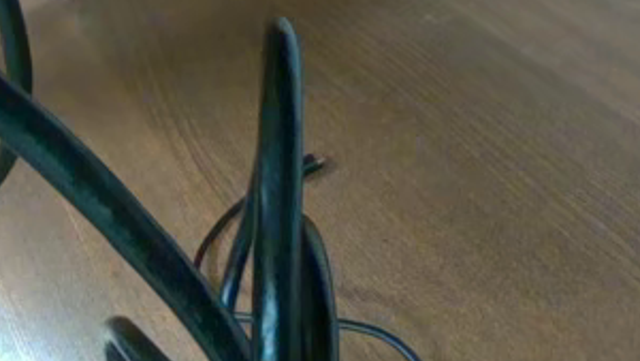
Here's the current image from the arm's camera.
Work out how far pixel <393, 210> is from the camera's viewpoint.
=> about 19.3 inches
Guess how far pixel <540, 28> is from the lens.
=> about 22.9 inches
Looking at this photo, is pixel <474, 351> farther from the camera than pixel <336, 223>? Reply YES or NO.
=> NO
